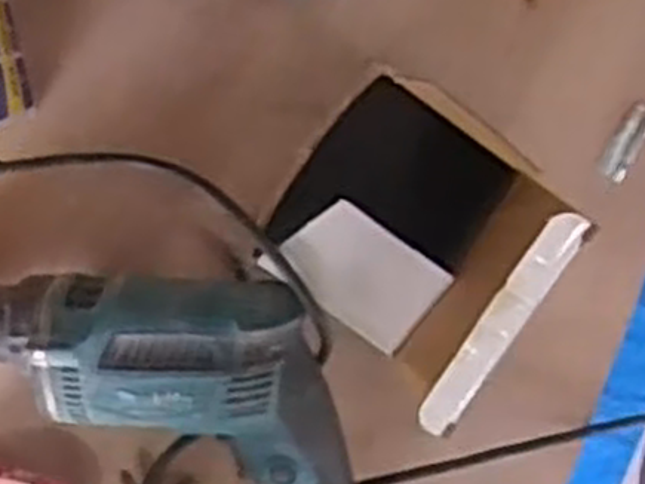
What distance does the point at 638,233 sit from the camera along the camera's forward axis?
0.66 metres

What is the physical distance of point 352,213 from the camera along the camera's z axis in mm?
566

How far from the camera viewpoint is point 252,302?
595 mm

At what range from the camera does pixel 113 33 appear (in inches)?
24.87

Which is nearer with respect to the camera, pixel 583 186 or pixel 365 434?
pixel 583 186

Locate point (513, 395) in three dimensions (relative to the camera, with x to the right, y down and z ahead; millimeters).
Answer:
(113, 90, 689)

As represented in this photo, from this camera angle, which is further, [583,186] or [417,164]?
[583,186]

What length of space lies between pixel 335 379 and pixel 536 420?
124 millimetres

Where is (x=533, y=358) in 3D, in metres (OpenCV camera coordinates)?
(0.124, 0.068, 0.684)

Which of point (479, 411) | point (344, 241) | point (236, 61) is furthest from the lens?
point (479, 411)

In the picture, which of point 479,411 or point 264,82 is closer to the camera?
point 264,82

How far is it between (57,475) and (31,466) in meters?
0.01

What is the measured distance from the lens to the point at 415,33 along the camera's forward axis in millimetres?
638

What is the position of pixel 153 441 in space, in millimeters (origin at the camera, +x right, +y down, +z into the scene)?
(-99, 116, 687)

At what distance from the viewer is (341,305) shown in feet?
1.93

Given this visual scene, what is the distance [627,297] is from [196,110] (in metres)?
0.27

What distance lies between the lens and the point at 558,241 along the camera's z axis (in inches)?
19.50

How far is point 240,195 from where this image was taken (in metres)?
0.64

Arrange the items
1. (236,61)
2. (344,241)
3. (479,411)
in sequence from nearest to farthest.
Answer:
(344,241) → (236,61) → (479,411)

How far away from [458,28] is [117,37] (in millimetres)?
188

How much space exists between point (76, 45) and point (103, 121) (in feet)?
0.14

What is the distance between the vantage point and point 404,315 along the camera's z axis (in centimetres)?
58.9

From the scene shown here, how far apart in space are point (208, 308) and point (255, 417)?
0.07 metres
